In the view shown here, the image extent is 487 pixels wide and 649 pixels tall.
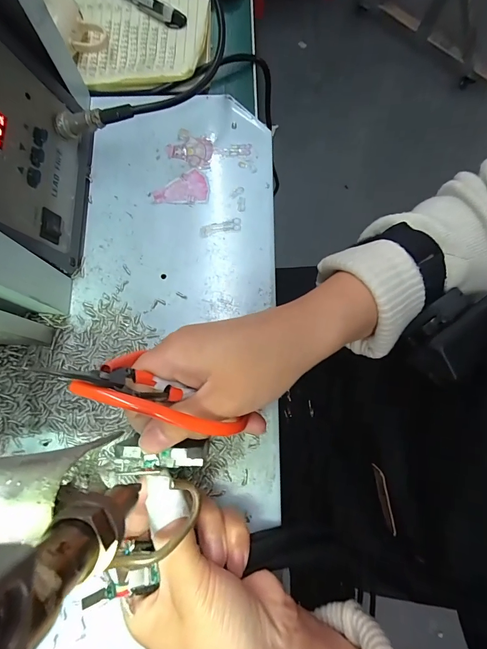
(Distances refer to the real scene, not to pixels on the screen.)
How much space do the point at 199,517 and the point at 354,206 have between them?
6.286 feet

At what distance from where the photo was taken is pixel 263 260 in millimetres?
257

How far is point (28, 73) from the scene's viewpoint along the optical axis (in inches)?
8.47

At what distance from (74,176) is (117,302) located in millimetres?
98

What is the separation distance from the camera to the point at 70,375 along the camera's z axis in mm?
150

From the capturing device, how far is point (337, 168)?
1635 mm

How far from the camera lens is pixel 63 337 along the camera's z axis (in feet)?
0.798

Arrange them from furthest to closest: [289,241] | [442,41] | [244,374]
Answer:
[289,241] > [442,41] > [244,374]

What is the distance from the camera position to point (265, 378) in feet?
0.595

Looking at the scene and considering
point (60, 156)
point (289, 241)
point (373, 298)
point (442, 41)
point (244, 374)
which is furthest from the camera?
point (289, 241)

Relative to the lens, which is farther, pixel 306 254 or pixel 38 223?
pixel 306 254

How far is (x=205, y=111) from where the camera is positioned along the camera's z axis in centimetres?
27.8

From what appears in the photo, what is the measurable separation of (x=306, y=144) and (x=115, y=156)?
144.1 cm

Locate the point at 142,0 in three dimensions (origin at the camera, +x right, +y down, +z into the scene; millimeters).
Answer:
(-91, -293, 303)

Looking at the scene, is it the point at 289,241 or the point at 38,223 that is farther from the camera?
the point at 289,241

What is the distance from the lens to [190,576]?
16.2cm

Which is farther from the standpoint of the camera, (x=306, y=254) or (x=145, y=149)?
(x=306, y=254)

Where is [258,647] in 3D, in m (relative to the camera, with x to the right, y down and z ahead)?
(0.007, 0.140, 0.156)

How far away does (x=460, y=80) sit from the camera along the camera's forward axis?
3.775 ft

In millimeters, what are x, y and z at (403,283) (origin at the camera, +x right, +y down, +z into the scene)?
(96, -25, 209)

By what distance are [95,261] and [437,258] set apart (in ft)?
0.778

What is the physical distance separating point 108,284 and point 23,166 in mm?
89

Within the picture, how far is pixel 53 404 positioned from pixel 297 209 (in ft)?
5.925
